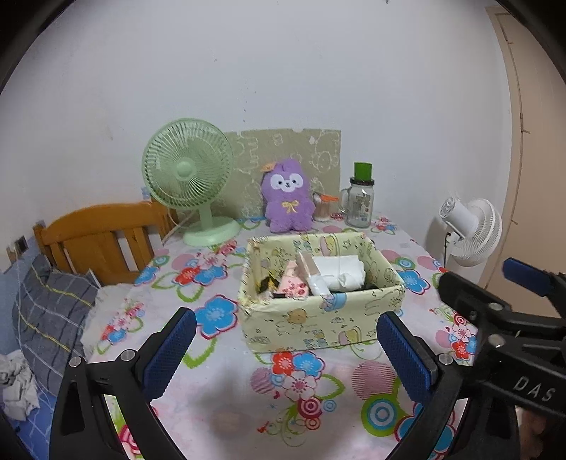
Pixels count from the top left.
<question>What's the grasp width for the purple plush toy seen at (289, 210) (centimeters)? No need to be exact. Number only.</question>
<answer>12</answer>
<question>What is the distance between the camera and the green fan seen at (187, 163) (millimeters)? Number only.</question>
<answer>400</answer>
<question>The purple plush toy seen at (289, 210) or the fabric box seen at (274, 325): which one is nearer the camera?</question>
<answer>fabric box</answer>
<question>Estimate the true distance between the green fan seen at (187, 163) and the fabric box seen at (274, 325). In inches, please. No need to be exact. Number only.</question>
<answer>14</answer>
